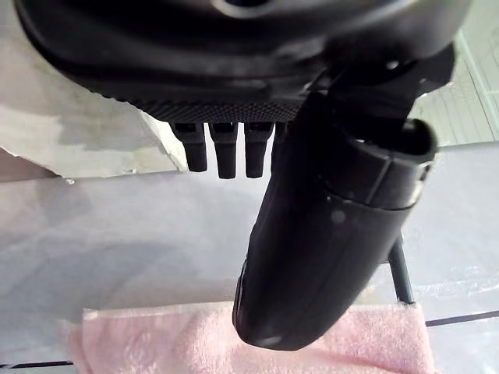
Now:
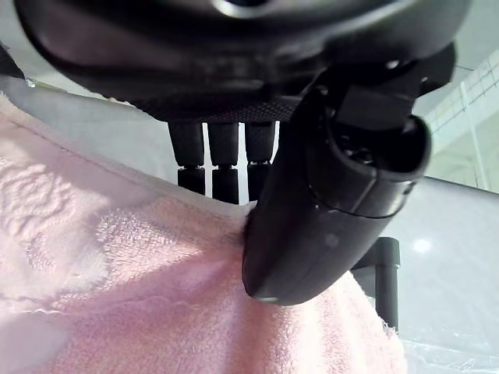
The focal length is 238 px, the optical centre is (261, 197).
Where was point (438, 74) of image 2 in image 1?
on the gripper
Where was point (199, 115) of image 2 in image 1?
on the gripper
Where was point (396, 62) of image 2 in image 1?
on the gripper
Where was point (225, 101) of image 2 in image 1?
on the gripper
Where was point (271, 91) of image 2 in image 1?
on the gripper
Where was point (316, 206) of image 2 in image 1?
on the gripper
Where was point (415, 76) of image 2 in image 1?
on the gripper
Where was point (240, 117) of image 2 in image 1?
on the gripper
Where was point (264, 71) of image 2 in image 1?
on the gripper
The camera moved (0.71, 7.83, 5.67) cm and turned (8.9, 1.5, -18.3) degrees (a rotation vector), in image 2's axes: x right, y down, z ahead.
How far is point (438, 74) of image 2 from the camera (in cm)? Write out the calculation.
Match in image 1: it moves with the camera, so can't triangulate
Depth ~ 5.2 cm
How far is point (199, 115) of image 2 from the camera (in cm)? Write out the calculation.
Match in image 1: it moves with the camera, so can't triangulate
Depth ~ 7.9 cm
